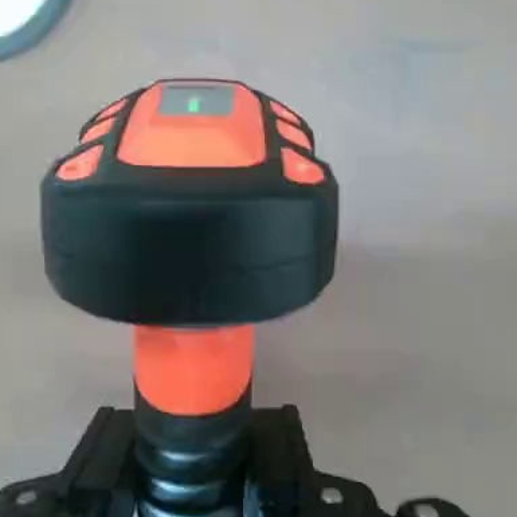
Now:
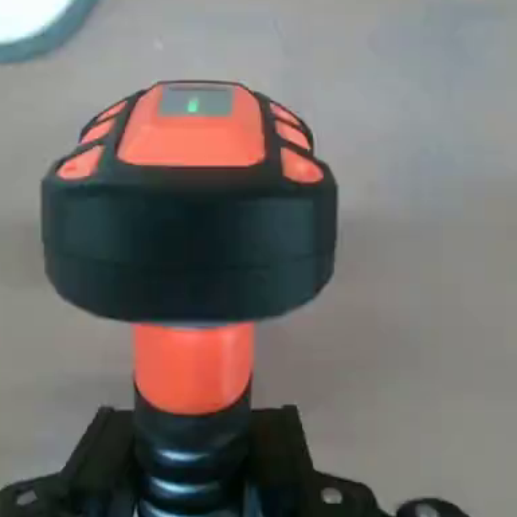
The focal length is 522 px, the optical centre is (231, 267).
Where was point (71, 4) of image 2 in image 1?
[44, 5]
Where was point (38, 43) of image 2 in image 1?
[14, 43]
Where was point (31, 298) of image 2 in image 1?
out of view
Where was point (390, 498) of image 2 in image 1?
out of view
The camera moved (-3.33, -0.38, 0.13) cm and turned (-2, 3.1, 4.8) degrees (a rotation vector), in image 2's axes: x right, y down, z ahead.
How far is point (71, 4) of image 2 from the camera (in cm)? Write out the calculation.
In image 1: (44, 5)
Lens distortion: small
With the camera's turn undone = (44, 5) rotated by (2, -3.1, -4.8) degrees = (-15, -6)
Disparity in x = -15 - 71 = -86 px
Pixels from centre = -15 - 231 = -246 px
Depth = (focal length * move right - pixels from centre * move ahead) / disparity = (522 * (-3.33) - (-246) * 0.13) / (-86) = (-1738.26 - (-31.98)) / (-86) = -1706.28 / (-86) = 19.8 cm
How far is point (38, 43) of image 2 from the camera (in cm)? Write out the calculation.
In image 1: (14, 43)
Lens distortion: small
With the camera's turn undone = (14, 43) rotated by (2, -3.1, -4.8) degrees = (-43, 36)
Disparity in x = -43 - 38 = -81 px
Pixels from centre = -43 - 231 = -274 px
Depth = (focal length * move right - pixels from centre * move ahead) / disparity = (522 * (-3.33) - (-274) * 0.13) / (-81) = (-1738.26 - (-35.62)) / (-81) = -1702.64 / (-81) = 21.0 cm
